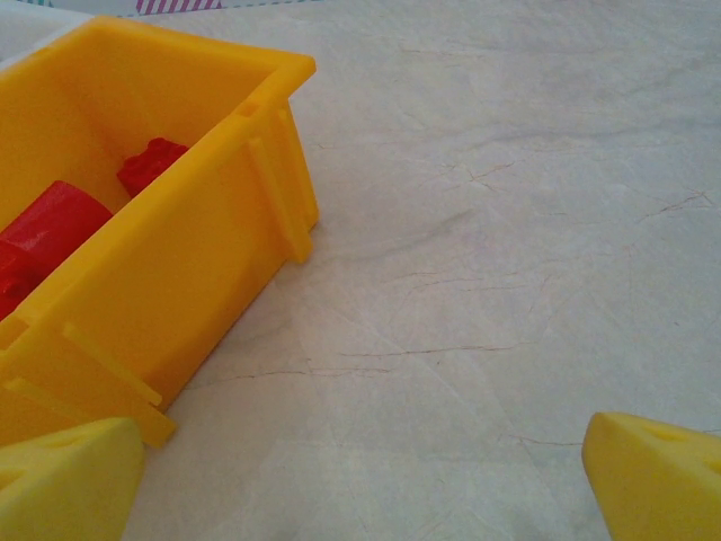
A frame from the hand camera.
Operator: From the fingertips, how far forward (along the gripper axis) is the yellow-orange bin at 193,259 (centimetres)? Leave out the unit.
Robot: 6.0
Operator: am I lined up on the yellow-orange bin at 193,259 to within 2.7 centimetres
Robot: No.
